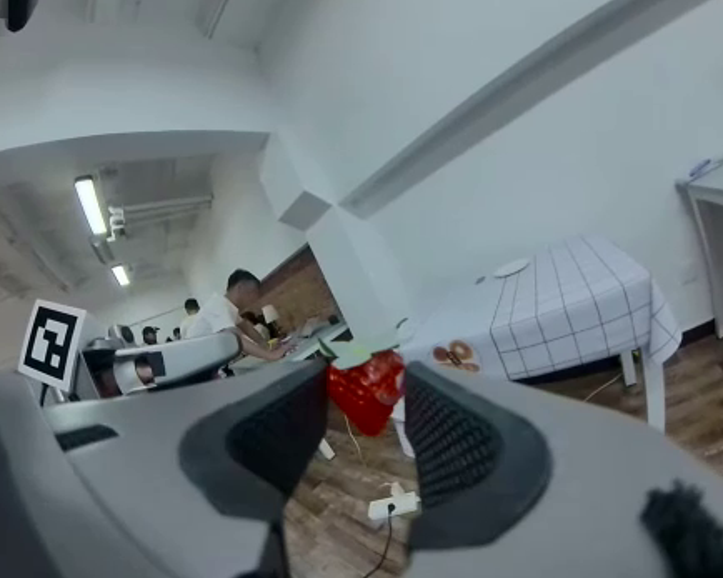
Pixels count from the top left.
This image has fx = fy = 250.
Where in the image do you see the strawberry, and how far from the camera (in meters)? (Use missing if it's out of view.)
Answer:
368,398, 0.1 m
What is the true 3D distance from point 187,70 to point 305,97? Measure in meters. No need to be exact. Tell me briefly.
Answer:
Just about 0.9 m.
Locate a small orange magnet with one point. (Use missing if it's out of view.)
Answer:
missing
